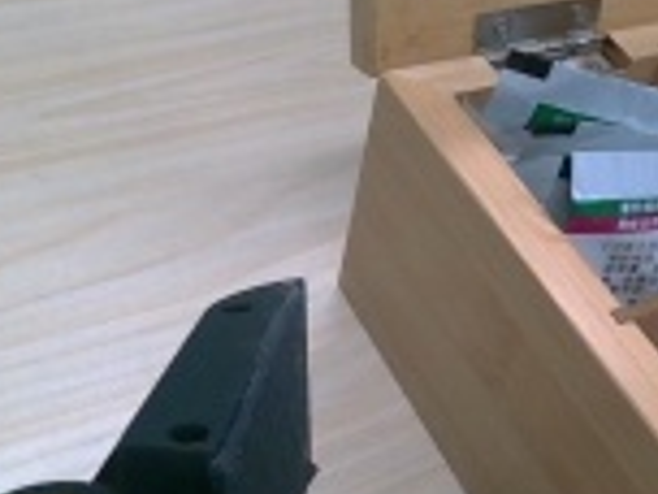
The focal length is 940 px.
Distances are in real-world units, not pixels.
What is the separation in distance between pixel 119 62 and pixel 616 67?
6.61 inches

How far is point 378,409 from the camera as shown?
0.242 m

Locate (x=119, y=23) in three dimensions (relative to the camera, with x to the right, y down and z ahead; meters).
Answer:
(-0.071, -0.076, 0.340)

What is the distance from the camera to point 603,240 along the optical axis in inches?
7.42

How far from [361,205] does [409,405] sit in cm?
5.3

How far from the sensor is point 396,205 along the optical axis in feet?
0.739

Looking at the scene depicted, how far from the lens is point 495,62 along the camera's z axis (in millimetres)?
225

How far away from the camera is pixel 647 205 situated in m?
0.188

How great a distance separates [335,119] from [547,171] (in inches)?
5.04

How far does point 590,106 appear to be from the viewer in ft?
0.673

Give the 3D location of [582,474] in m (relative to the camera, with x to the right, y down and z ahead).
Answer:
(0.050, 0.045, 0.179)

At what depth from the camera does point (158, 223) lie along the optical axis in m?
0.278

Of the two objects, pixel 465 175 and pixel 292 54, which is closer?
pixel 465 175

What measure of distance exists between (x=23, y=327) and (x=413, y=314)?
0.099 meters

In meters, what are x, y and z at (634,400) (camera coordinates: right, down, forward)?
(0.054, 0.027, 0.160)

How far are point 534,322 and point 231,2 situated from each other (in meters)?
0.219

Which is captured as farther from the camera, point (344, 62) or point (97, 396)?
point (344, 62)

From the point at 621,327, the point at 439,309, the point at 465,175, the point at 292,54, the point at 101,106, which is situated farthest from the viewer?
the point at 292,54

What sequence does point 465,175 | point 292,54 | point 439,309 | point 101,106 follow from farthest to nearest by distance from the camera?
point 292,54
point 101,106
point 439,309
point 465,175

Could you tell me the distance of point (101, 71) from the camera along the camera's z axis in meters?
0.322

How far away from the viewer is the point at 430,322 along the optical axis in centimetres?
22.2

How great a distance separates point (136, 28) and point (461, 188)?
0.600 feet

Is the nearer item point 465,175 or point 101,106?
point 465,175
